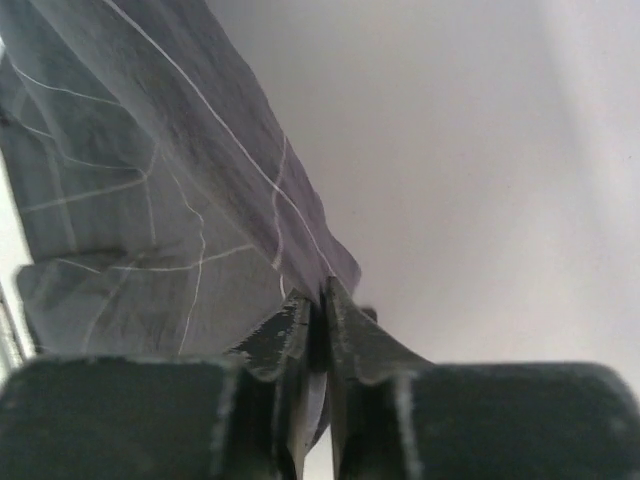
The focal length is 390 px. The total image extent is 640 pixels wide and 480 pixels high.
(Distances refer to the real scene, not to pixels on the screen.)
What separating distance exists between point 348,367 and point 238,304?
0.872 feet

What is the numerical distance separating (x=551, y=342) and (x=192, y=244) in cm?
31.3

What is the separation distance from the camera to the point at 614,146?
308 millimetres

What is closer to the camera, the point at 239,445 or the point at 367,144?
the point at 239,445

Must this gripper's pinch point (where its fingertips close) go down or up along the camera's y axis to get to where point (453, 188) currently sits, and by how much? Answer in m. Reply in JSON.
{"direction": "up", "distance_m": 0.059}

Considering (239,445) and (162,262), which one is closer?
(239,445)

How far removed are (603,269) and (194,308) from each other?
338 mm

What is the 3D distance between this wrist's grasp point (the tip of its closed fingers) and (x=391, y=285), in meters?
0.19

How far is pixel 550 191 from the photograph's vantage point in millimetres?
315

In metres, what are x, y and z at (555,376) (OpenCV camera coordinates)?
(0.020, 0.012, 0.033)

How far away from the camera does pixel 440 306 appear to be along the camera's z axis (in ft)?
1.08

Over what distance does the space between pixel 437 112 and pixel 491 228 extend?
0.345 feet

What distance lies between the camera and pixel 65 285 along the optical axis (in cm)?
34.1

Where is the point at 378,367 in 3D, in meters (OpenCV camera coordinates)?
(0.010, 0.023, 0.070)

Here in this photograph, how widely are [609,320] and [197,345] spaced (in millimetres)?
339

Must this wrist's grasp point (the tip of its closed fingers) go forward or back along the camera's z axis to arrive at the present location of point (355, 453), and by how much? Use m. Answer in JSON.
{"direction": "back", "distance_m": 0.083}

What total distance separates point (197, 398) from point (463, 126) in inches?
12.97

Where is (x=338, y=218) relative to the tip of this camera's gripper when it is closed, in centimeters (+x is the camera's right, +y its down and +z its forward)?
(1.5, -3.5, 18.4)

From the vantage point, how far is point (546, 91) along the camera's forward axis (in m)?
0.31

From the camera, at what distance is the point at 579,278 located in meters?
0.32

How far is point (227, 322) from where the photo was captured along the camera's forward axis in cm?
32.1

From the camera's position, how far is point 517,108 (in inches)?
12.31

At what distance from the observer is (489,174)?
318mm

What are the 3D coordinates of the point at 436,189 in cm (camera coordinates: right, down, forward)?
(9.4, -4.2, 32.3)
